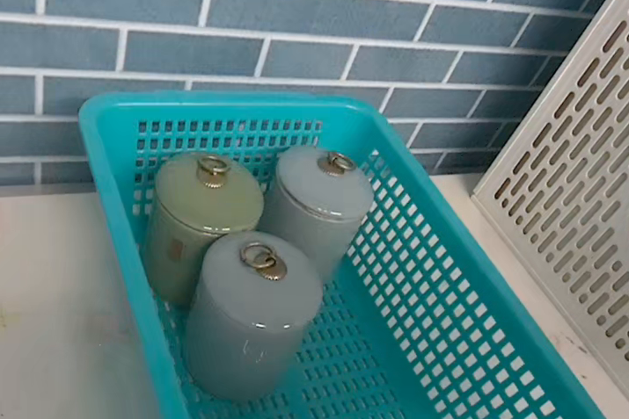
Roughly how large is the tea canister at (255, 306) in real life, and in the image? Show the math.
Actual size: about 11.3 cm
Edges: (231, 400), (274, 236)
Size in the image = sqrt((274 - 231)^2 + (400 - 236)^2) = 170 px
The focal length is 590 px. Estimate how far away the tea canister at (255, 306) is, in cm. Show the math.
Depth = focal length * actual size / size in the image = 590 * 11.3 / 170 = 39.2 cm
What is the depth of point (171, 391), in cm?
29.9
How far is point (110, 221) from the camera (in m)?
0.363
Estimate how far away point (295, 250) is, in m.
0.406
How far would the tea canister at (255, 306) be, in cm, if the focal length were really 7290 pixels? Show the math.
Depth = focal length * actual size / size in the image = 7290 * 11.3 / 170 = 484.6 cm
